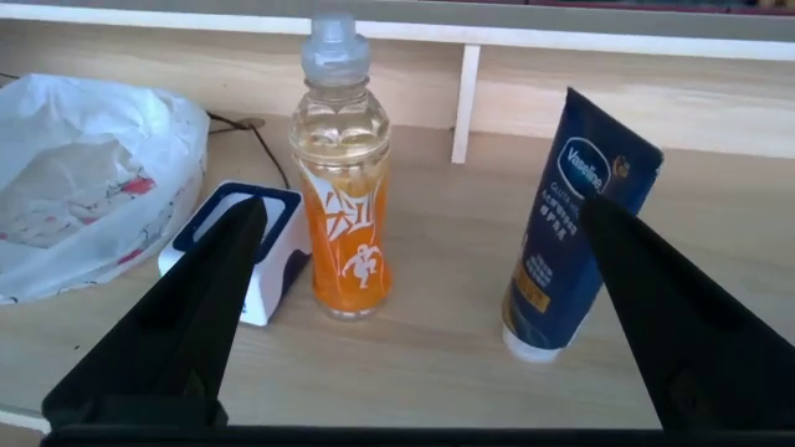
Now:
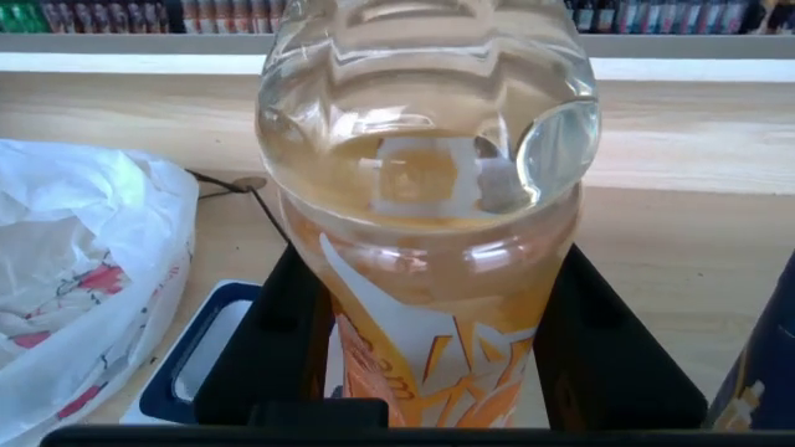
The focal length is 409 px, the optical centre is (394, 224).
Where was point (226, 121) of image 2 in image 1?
[233, 68]
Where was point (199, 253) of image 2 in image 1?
[210, 173]
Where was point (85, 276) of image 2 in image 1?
[125, 184]
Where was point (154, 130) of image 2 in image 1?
[174, 75]
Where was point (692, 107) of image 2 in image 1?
[612, 71]
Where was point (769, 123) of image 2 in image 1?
[674, 88]
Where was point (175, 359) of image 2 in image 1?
[192, 224]
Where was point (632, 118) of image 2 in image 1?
[564, 79]
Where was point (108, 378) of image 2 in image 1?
[148, 244]
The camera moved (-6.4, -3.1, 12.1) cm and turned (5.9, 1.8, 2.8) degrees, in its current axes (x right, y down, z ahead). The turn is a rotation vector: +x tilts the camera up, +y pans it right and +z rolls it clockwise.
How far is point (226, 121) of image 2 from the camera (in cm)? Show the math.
In image 1: (233, 68)
Lens distortion: small
With the camera's turn undone = (233, 68) rotated by (-5.9, -1.8, -2.8) degrees = (217, 121)
Shift in x = 217 - 226 = -9 px, too small to triangulate
Depth by eye: about 52.7 cm
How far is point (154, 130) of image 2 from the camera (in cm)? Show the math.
In image 1: (174, 75)
Lens distortion: small
With the camera's turn undone = (174, 75) rotated by (-5.9, -1.8, -2.8) degrees = (158, 130)
Shift in x = 158 - 154 = 4 px, too small to triangulate
Depth by eye: about 54.5 cm
